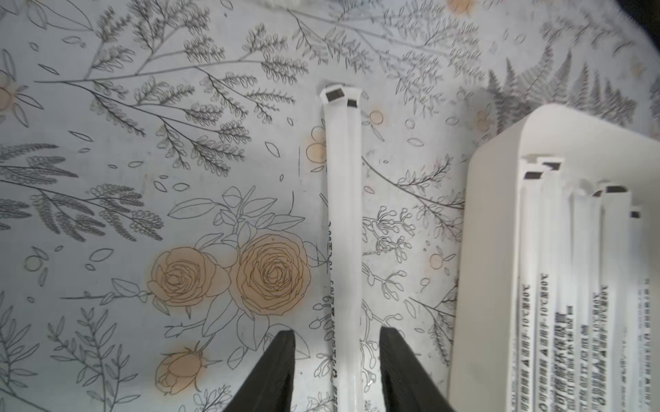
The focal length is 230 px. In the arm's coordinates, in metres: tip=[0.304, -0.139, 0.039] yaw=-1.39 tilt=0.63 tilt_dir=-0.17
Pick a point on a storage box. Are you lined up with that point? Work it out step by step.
Storage box: pixel (601, 150)
Where the gripper would land if it went straight down: (321, 316)
Error right in the image ≈ 0.178 m
Error up in the image ≈ 0.089 m
Image right, in the arm's axes = (cos(yaw), sin(yaw)) = (cos(-1.39), sin(-1.39)) = (0.180, -0.984)
Image up, in the arm's axes = (-sin(yaw), cos(yaw)) = (0.984, 0.180)
Move = error right · image right + error up · image up = 0.178 · (0.180, -0.984) + 0.089 · (0.984, 0.180) = (0.120, -0.159) m
Target = tip + move = (0.304, -0.139) + (0.120, -0.159) = (0.424, -0.298) m
Length of the move = √(0.120² + (-0.159)²) = 0.199 m
Lined up (within 0.02 m)? 0.199 ≥ 0.02, so no
